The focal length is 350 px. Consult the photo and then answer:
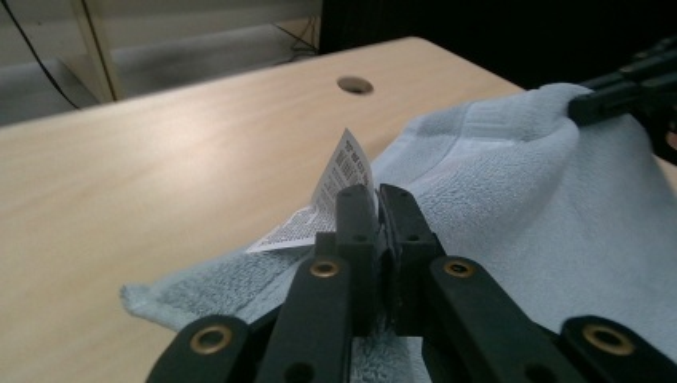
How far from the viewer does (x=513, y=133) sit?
258 mm

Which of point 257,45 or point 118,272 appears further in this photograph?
point 257,45

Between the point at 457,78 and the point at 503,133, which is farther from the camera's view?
the point at 457,78

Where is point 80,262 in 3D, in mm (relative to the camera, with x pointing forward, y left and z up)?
(225, 169, -46)

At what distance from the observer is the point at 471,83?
0.52 metres

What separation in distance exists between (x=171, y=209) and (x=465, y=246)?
213 mm

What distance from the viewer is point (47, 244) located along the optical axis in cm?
22.9

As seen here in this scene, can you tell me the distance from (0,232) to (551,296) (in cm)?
36.3

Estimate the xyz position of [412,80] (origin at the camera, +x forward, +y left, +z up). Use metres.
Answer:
(0.496, -0.106, 0.160)

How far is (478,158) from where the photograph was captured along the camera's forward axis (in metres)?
0.21

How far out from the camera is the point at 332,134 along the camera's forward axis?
1.214 ft

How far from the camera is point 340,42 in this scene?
1.46 metres

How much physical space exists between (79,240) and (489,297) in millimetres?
268

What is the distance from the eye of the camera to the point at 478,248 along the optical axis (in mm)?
197

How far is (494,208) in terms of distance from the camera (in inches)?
7.59

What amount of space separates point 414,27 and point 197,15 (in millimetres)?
864

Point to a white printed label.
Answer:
(331, 192)

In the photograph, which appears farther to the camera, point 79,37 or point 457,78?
point 79,37
